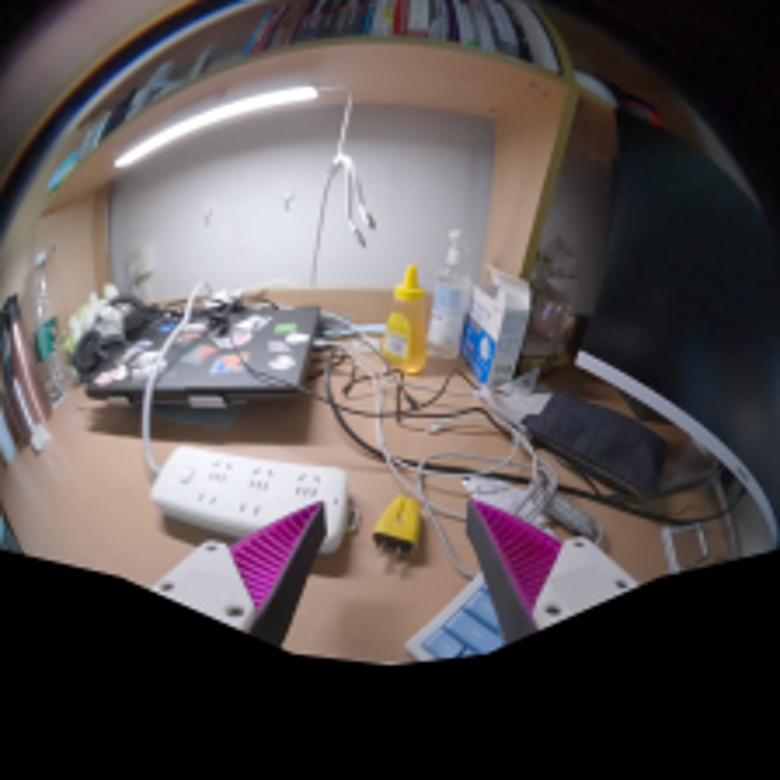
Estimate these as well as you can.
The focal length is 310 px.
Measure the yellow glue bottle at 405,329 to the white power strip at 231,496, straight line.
That's roughly 29.7 cm.

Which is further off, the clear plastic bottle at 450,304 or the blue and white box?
That's the clear plastic bottle.

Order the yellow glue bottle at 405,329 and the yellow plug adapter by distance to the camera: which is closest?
The yellow plug adapter.

